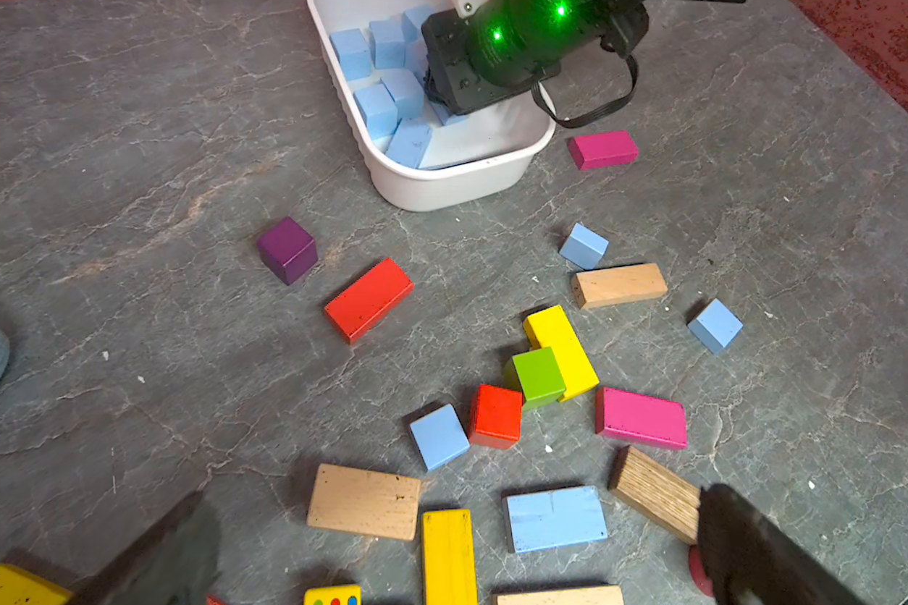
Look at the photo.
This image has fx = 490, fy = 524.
Q: A mislabeled point sits on the small blue block located at (553, 518) although it was supposed to mark the blue cube located at (712, 325). Is the mistake an offset to the right or left?
A: Left
Q: To move the view from the small blue block located at (553, 518) over to the brown block located at (365, 503), should the camera pan right or left?
A: Left
Q: Looking through the back of a transparency of this image, is the blue cube located at (712, 325) on the right or left of the brown block located at (365, 503)?
A: Left
